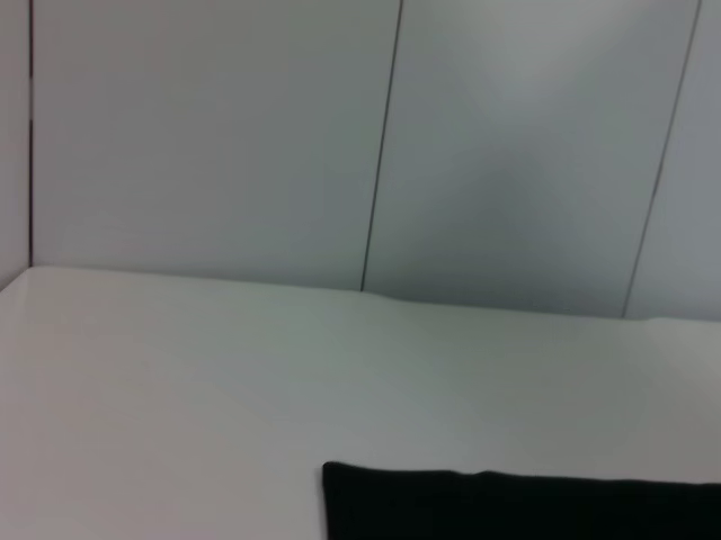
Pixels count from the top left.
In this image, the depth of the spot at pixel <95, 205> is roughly 795mm.
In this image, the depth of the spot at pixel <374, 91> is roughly 797mm.
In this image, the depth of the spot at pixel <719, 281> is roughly 910mm.
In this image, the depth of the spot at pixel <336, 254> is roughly 848mm.
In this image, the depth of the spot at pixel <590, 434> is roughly 561mm.
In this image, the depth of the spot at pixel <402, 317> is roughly 775mm.
